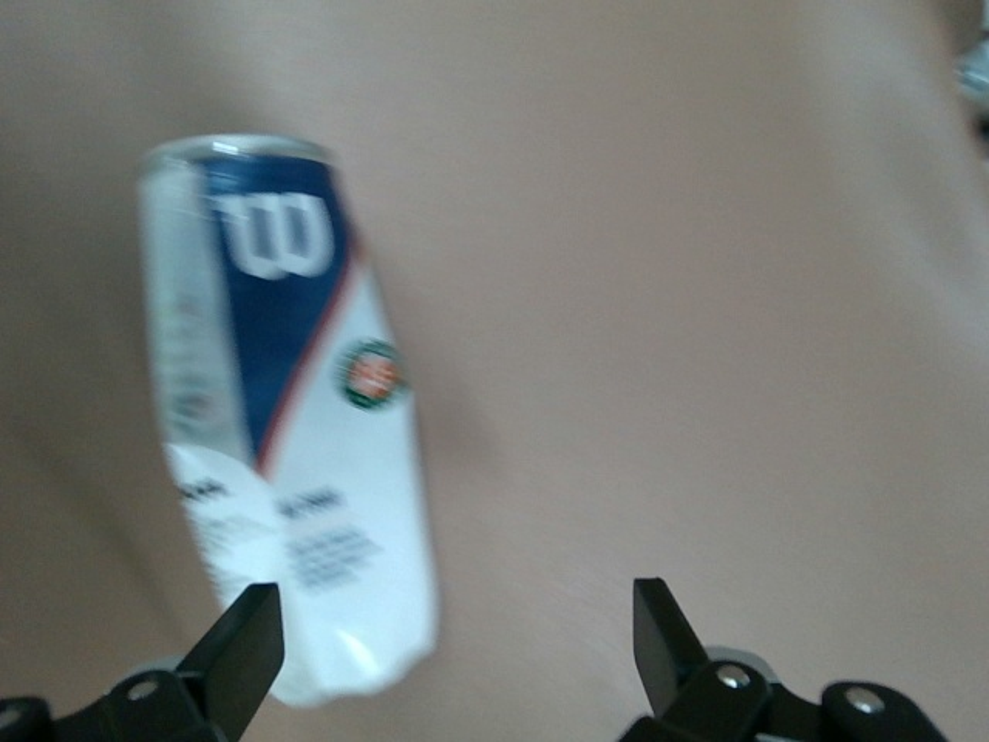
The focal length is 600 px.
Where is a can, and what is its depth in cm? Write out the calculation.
Pixel: (283, 394)
Opposite edges: (227, 134), (344, 693)
Size in the image = sqrt((344 - 227)^2 + (693 - 134)^2) = 571 px
True size ≈ 20.3 cm
Depth = focal length * true size / size in the image = 600 * 20.3 / 571 = 21.3 cm
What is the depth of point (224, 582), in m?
0.210
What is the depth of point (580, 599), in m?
0.292
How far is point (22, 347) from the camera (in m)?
0.267
